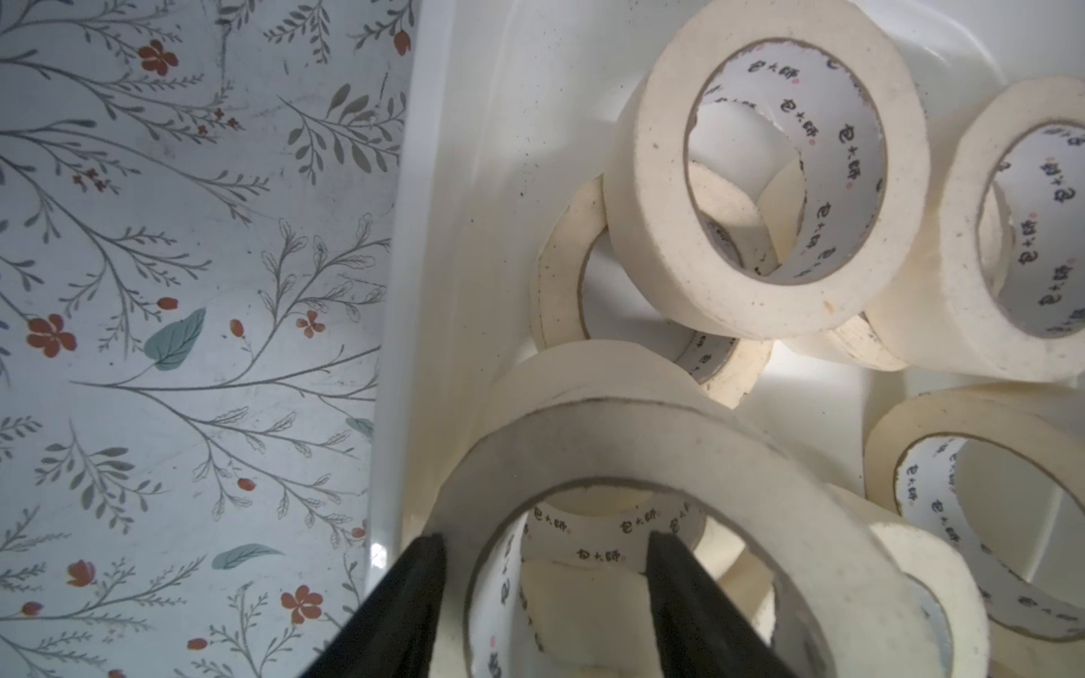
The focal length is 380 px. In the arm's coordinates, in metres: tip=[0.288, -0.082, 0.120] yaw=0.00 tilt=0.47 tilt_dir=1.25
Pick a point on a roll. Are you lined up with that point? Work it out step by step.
Roll: at (940, 318)
Where the gripper would land: (510, 436)
Gap right in the image ≈ 0.167 m
Gap up in the image ≈ 0.057 m
Image right, in the arm's axes = (cos(yaw), sin(yaw)) = (cos(0.00), sin(0.00)) = (1.000, 0.000)
Image up, in the arm's axes = (-sin(yaw), cos(yaw)) = (0.000, 1.000)
Move = gap right × image right + gap up × image up = 0.167 × (1.000, 0.000) + 0.057 × (0.000, 1.000) = (0.167, 0.057) m
New position = tip + move = (0.288, -0.082) + (0.167, 0.057) = (0.455, -0.025) m
Length of the move = √(0.167² + 0.057²) = 0.176 m
Lined up (within 0.02 m)? 0.176 ≥ 0.02, so no
